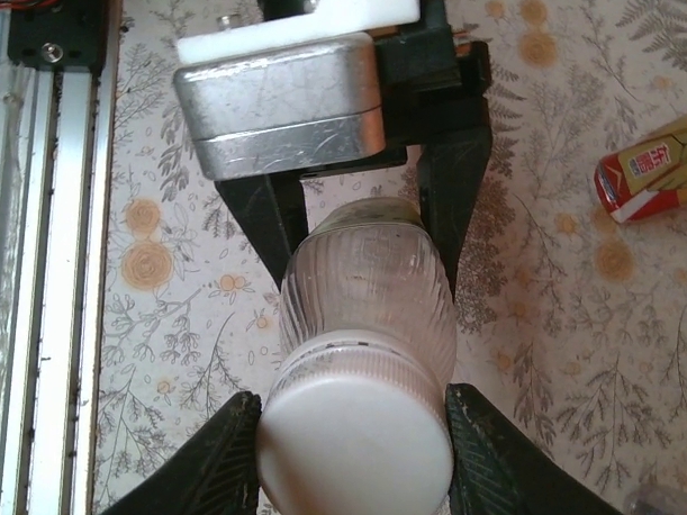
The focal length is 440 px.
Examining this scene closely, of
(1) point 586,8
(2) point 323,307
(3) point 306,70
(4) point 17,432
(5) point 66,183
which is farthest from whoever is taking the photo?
(1) point 586,8

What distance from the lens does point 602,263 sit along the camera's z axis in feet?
1.29

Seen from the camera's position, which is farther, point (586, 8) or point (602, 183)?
point (586, 8)

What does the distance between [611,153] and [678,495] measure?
0.29m

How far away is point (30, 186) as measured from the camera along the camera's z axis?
0.34m

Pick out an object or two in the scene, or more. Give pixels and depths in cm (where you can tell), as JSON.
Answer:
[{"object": "clear ribbed bottle", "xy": [363, 287]}, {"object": "white cap", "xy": [354, 449], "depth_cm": 8.6}, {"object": "shiny silver box", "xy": [283, 106], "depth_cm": 8.7}, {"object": "white block", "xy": [317, 17], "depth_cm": 8.8}]

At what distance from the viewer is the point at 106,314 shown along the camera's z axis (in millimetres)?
337

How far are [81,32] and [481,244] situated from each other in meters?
0.38

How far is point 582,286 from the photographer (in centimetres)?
38.7

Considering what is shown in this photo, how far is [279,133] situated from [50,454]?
1.134 feet

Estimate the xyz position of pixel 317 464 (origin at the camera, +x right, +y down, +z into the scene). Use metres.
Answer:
(-0.005, 0.042, 0.088)

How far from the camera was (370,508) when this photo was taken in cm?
8.9

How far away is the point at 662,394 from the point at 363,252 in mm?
389

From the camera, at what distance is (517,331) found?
373mm

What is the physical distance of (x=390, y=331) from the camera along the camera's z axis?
105mm

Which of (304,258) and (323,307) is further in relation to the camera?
(304,258)

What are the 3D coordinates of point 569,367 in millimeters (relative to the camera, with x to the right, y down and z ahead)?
(194, 94, 373)

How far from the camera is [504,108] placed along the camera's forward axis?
408 mm
